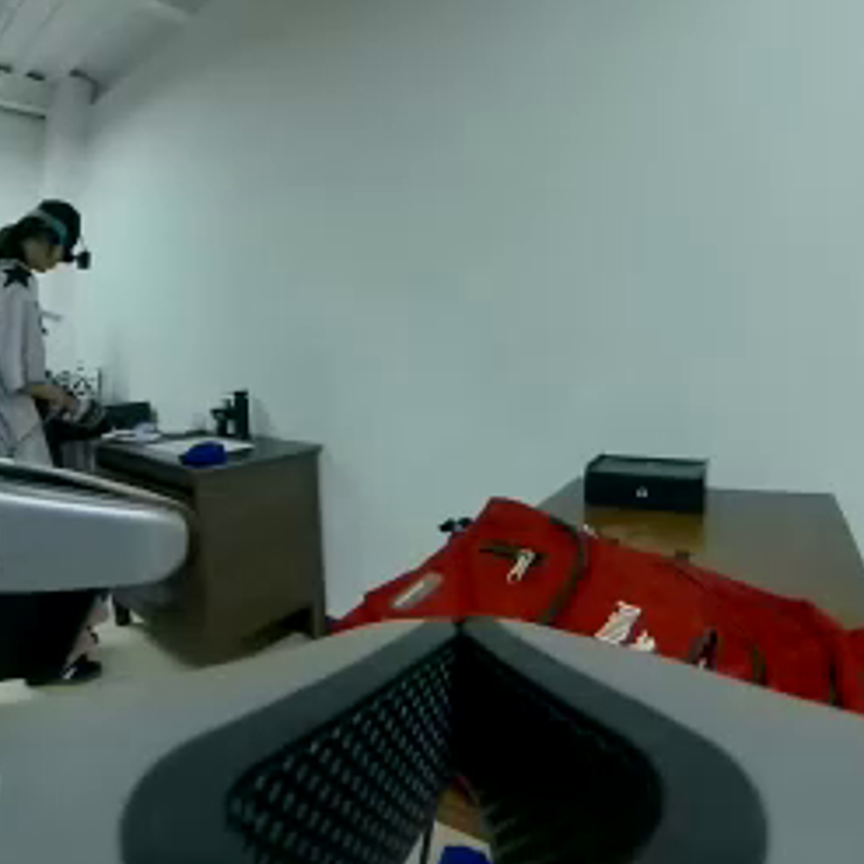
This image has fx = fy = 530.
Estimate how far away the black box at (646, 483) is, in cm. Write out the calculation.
True size ≈ 23.6 cm
Edges: (585, 479), (703, 487)
Apparent size = √((703 − 585)² + (487 − 479)²) = 118 px
Distance = focal length × true size / apparent size = 530 × 23.6 / 118 = 106.0 cm
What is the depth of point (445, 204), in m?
1.45
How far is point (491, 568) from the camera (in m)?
0.51
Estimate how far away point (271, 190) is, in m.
1.84
